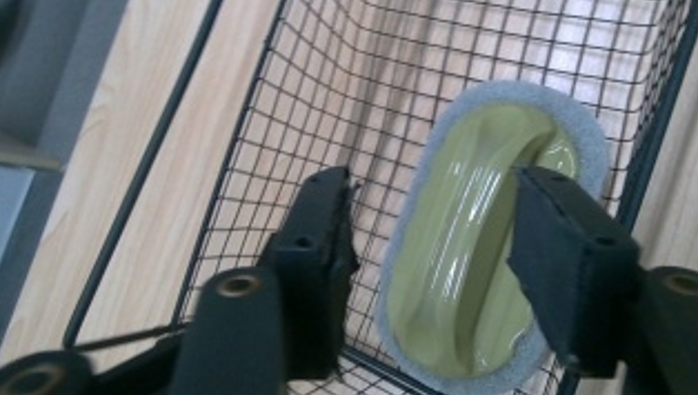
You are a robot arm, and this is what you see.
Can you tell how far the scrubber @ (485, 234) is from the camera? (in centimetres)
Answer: Around 17.8cm.
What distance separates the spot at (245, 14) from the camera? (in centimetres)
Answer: Around 30.8cm.
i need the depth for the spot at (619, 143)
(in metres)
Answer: Around 0.201m.
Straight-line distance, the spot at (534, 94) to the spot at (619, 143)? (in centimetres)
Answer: Around 4.4cm.
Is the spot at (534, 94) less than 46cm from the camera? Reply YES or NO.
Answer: YES.
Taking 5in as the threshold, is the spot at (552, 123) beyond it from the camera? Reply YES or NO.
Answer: YES.
